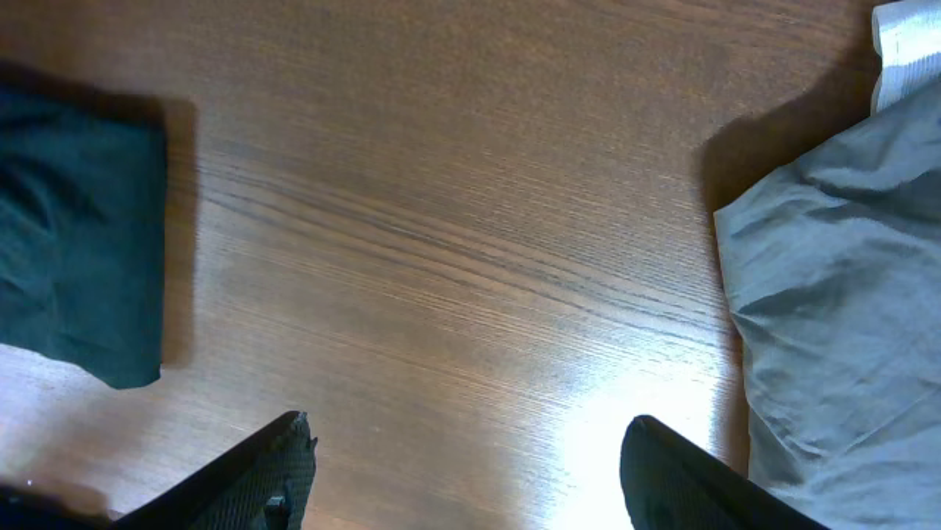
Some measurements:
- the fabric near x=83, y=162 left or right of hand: left
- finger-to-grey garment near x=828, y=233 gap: 236 mm
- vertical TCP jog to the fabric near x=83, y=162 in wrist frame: up: 6 mm
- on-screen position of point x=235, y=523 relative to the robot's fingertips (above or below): below
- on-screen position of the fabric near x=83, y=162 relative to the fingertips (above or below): above
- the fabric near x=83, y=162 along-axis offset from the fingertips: 221 mm
